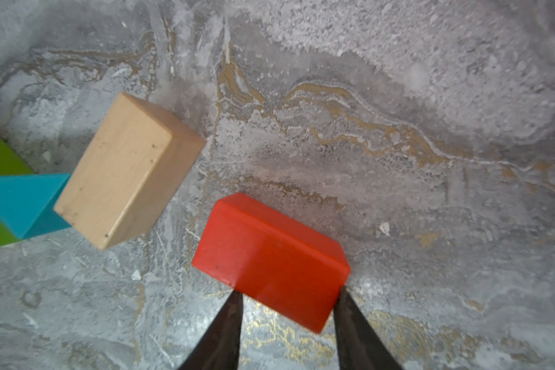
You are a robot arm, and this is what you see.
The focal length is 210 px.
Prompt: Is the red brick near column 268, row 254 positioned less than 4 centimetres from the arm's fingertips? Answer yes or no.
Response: yes

